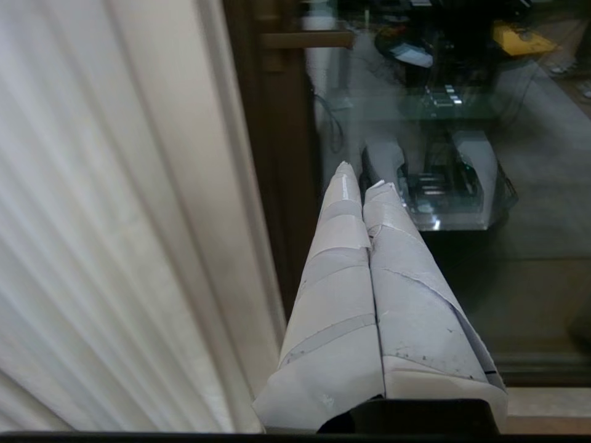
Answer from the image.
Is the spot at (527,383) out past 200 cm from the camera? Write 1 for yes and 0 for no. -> 0
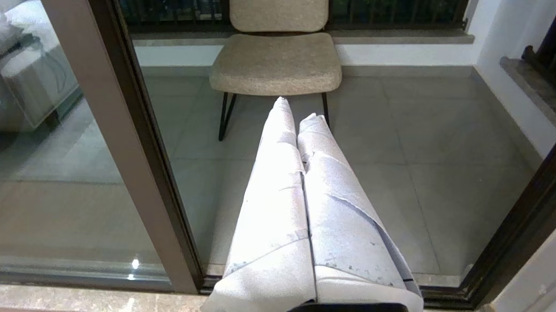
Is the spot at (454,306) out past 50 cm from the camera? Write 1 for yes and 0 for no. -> 1
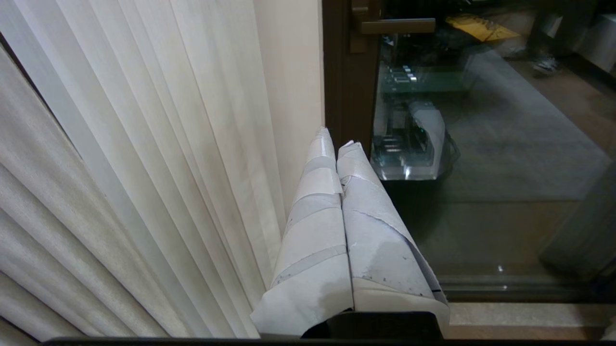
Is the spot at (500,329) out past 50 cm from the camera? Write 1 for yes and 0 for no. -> 1
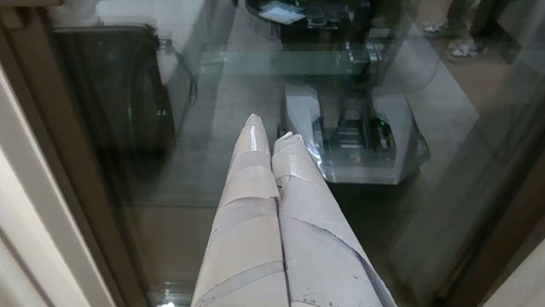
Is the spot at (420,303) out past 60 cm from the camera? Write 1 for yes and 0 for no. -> 1
